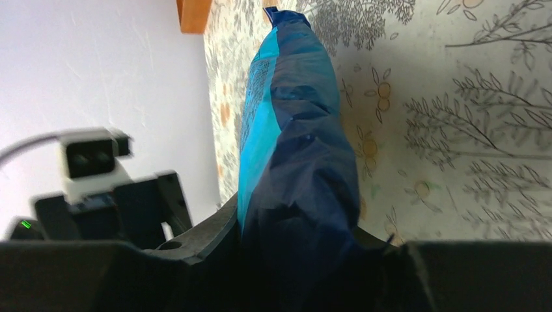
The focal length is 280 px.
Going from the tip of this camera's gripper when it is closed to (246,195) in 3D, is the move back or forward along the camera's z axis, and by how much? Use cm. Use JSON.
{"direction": "back", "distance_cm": 6.6}

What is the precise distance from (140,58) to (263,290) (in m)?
0.659

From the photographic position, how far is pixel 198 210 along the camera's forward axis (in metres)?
0.698

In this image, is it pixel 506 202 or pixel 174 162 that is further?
pixel 174 162

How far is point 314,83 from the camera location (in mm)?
103

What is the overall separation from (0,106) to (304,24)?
64.7 cm

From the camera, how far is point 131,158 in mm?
622

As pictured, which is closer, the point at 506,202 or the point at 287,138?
the point at 287,138

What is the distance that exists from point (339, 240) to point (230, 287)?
0.048 metres

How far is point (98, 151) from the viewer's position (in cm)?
26.3

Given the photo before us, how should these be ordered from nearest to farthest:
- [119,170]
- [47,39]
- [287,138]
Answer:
[287,138] < [119,170] < [47,39]

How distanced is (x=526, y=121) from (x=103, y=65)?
2.255 feet

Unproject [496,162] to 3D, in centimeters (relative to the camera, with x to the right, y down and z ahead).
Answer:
(8.7, 0.1, 11.1)

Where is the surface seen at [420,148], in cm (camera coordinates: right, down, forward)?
(7.2, -0.5, 14.3)

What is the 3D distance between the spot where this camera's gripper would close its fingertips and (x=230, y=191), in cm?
42.3

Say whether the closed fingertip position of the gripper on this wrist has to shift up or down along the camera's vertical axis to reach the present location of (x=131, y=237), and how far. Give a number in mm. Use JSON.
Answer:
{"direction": "down", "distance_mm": 55}

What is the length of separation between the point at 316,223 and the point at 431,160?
0.098m

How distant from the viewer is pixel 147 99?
622 mm

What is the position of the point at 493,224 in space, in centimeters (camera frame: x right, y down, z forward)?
(8.9, 2.7, 11.5)

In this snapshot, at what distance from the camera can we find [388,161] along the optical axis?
0.539 ft

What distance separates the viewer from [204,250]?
70 mm

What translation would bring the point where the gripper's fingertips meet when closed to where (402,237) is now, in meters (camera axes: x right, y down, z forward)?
(0.072, 0.027, 0.012)

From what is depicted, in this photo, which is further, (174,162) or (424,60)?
(174,162)

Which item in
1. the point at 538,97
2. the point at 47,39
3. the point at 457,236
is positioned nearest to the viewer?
the point at 538,97

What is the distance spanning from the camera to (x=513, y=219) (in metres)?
0.108

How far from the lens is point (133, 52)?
601 millimetres

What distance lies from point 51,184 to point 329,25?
0.639 meters
